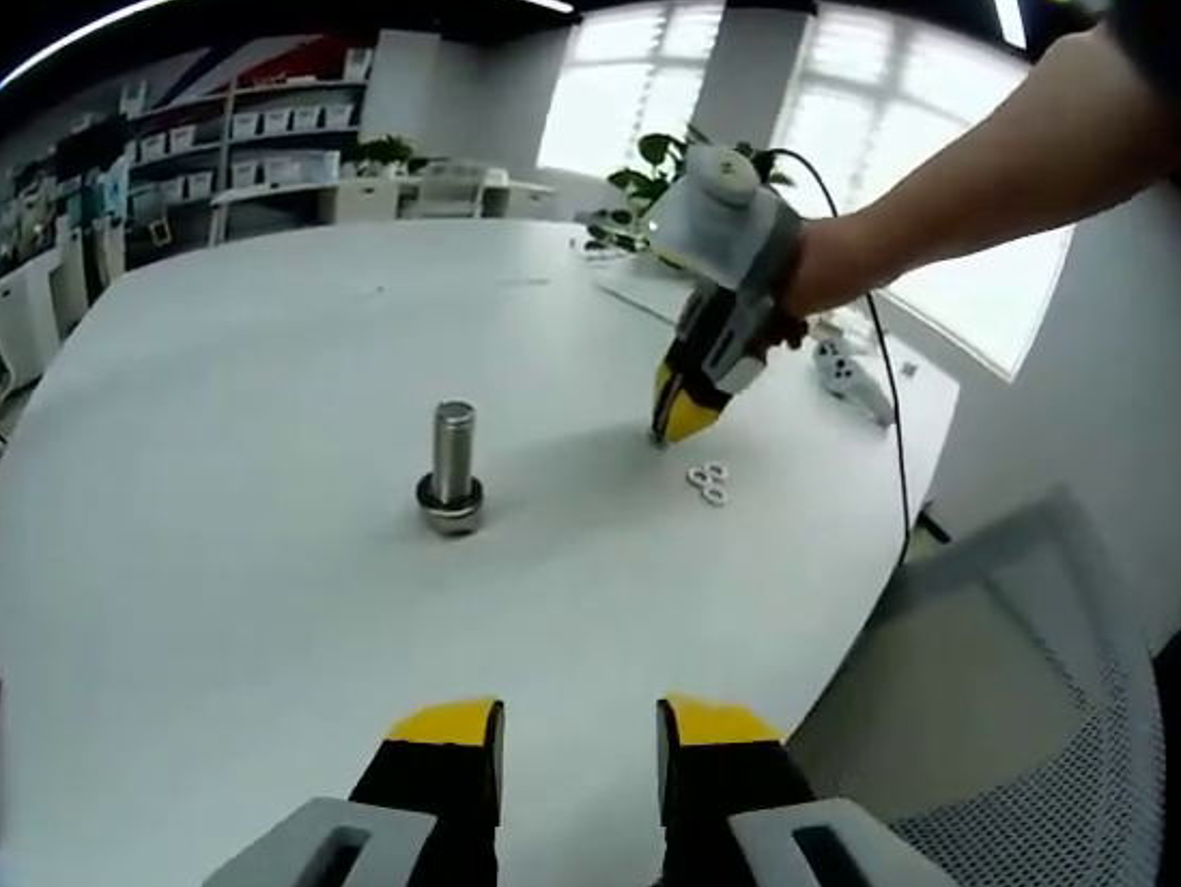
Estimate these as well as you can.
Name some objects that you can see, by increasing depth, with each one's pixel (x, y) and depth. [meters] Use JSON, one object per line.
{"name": "metal bolt", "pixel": [450, 498], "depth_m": 0.226}
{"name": "white game controller", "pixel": [840, 373], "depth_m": 0.554}
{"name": "green potted plant", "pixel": [663, 156], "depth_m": 0.756}
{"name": "white storage bin", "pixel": [319, 166], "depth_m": 2.147}
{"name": "green potted plant", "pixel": [386, 156], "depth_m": 2.395}
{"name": "white storage bin", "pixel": [274, 169], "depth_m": 3.056}

